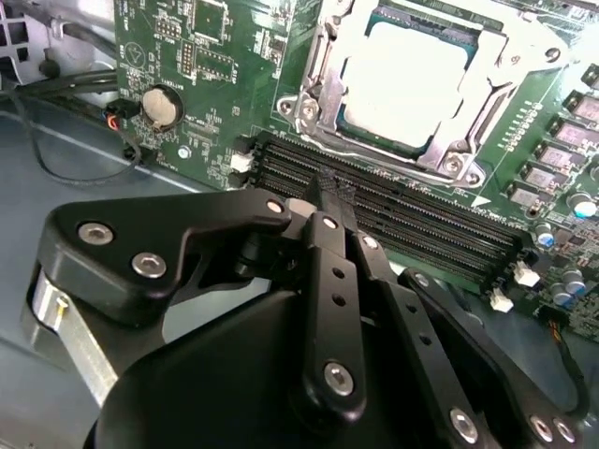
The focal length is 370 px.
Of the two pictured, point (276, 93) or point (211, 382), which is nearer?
point (211, 382)

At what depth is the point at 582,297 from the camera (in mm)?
187

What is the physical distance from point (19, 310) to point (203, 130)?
118 millimetres

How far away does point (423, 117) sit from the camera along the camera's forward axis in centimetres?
15.6

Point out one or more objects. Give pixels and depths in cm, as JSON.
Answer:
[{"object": "cpu cover", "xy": [322, 70], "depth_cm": 16.0}]

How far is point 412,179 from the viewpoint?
18.0 cm

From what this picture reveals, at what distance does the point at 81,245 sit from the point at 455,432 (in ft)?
0.240

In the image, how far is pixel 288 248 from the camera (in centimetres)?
11.2

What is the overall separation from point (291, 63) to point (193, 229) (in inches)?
4.42

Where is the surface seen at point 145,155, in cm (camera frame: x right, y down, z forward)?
(-9.0, -4.0, 22.0)

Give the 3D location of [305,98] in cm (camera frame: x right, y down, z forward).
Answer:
(0.4, -5.6, 16.9)

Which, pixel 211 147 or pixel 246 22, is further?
pixel 211 147

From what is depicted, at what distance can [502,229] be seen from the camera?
17.6 centimetres

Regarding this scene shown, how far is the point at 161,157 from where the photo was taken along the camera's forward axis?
8.73 inches

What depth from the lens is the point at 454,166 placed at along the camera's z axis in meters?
0.165

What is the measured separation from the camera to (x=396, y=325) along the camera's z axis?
85 millimetres

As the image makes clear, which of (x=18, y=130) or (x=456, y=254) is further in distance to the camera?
(x=18, y=130)

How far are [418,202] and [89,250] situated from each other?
0.154 metres
